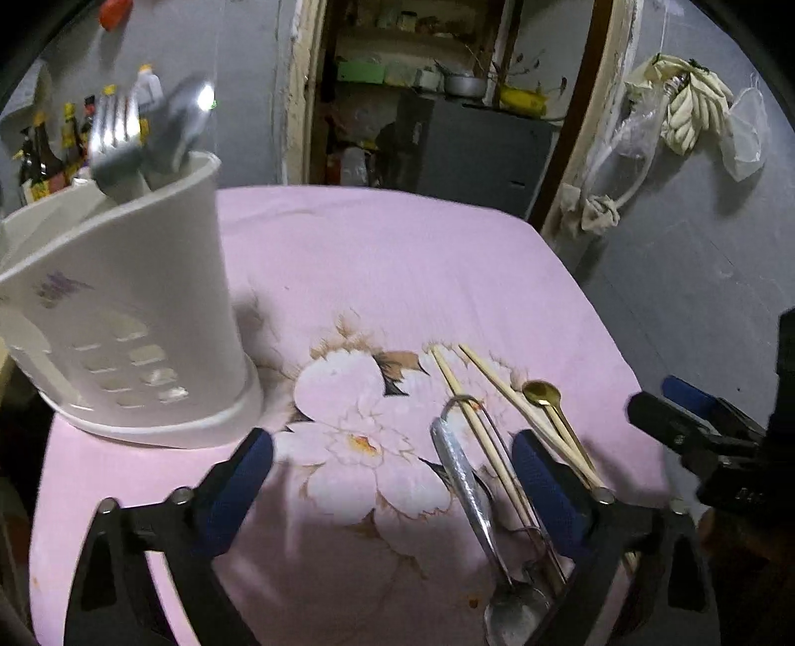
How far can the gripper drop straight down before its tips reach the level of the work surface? Around 2.6 centimeters.
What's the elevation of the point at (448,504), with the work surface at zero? Around 0.0 centimeters.
